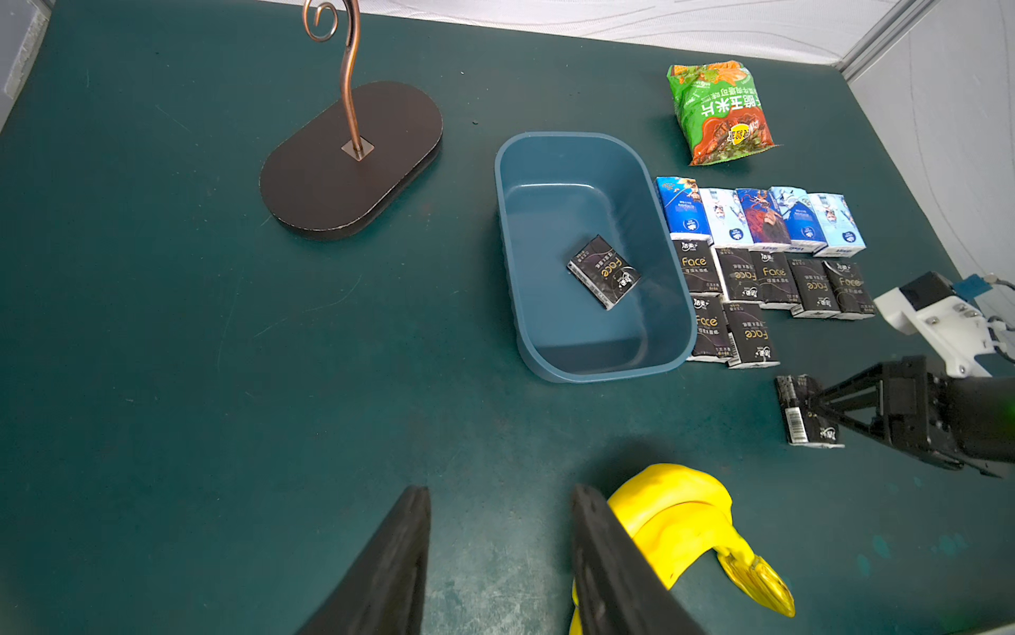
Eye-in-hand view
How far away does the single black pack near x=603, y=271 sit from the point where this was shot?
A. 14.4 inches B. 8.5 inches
A.
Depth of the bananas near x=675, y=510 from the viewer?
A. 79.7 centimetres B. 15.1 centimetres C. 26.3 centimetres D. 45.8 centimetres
C.
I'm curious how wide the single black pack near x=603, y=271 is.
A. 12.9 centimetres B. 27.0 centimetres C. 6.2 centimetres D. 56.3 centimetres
C.
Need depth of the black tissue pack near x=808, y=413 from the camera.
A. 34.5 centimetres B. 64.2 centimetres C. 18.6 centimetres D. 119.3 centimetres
A.
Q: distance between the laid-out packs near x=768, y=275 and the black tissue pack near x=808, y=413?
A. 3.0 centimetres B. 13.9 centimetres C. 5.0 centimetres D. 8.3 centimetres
B.
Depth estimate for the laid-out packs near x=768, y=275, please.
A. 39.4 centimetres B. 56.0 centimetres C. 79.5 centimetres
A.
